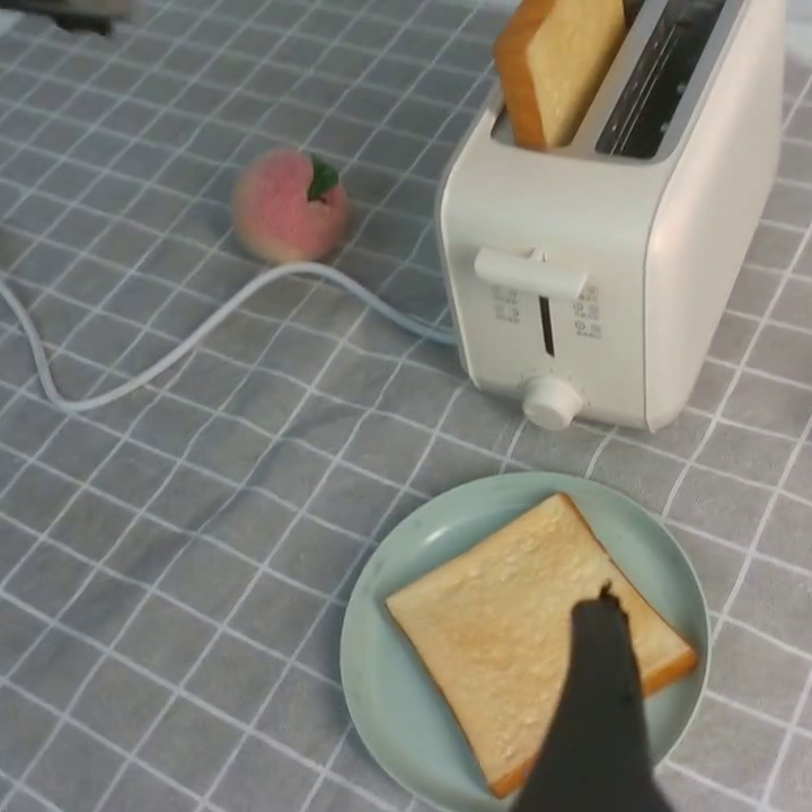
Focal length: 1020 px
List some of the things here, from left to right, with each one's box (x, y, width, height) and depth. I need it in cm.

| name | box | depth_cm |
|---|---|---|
| pink peach | [232, 149, 116, 115] | 67.4 |
| light green plate | [341, 473, 369, 339] | 51.3 |
| toasted bread slice | [386, 494, 312, 304] | 51.2 |
| white toaster | [436, 0, 349, 431] | 48.1 |
| toasted bread slice | [494, 0, 132, 150] | 48.3 |

